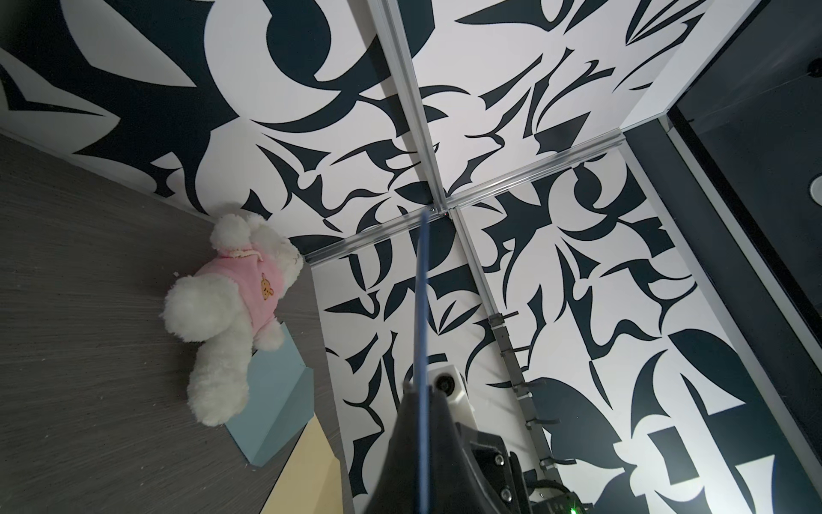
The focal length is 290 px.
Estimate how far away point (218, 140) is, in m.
0.414
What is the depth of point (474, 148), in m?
0.651
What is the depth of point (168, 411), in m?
0.346
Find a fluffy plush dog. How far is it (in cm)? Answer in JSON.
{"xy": [221, 304], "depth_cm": 31.3}
